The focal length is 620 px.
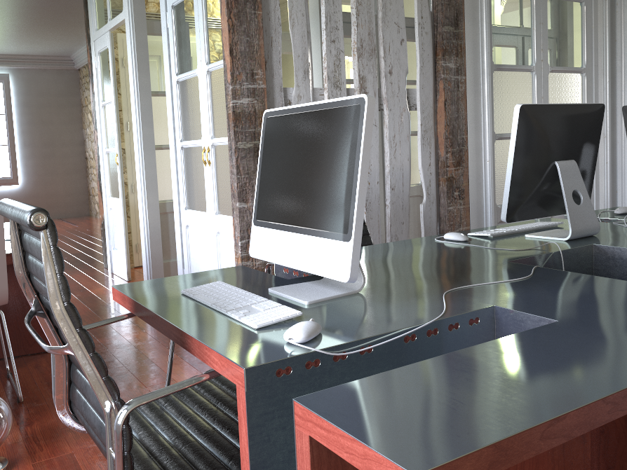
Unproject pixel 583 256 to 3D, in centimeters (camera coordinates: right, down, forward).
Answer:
(90, 7, 210)

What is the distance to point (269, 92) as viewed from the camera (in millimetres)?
2855

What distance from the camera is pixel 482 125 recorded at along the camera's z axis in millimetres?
3569

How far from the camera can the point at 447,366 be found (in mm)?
1047

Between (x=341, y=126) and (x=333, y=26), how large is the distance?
1.78 metres

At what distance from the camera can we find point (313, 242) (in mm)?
1488

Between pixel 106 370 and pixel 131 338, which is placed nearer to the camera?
pixel 106 370

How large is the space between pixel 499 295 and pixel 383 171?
3798 mm

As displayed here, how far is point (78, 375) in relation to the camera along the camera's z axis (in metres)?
1.49

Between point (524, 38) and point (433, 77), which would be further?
point (524, 38)

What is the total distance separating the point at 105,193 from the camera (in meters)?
5.81

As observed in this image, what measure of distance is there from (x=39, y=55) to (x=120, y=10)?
709 centimetres

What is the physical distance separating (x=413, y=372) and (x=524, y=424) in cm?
23

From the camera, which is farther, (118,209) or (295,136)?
(118,209)

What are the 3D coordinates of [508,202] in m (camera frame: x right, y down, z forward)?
(0.68, -0.12, 2.19)

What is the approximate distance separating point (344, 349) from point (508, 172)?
4.05 ft

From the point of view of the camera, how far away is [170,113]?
4119 millimetres

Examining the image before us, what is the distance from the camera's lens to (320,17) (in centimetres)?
461

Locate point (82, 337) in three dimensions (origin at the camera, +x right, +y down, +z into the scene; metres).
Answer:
(-0.42, 0.19, 1.13)

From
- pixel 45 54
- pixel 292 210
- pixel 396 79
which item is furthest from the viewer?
pixel 45 54

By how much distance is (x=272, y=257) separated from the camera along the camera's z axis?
5.41ft

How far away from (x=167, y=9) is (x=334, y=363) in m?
3.43

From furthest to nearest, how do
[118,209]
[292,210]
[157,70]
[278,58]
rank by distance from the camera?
[118,209] → [157,70] → [278,58] → [292,210]
